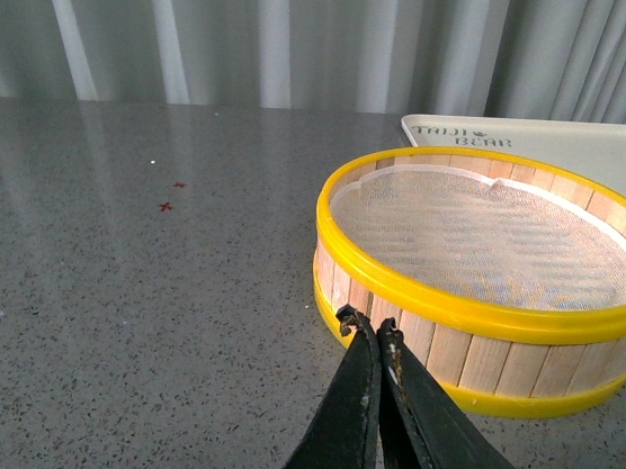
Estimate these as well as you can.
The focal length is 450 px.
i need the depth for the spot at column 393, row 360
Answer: approximately 83 millimetres
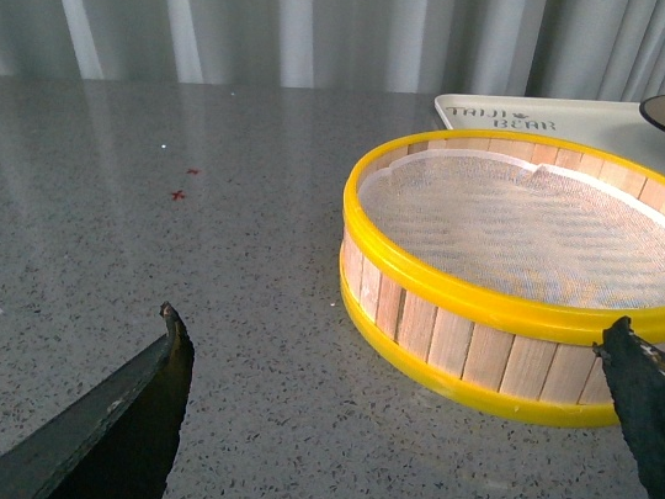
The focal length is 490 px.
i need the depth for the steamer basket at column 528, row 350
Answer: approximately 207 millimetres
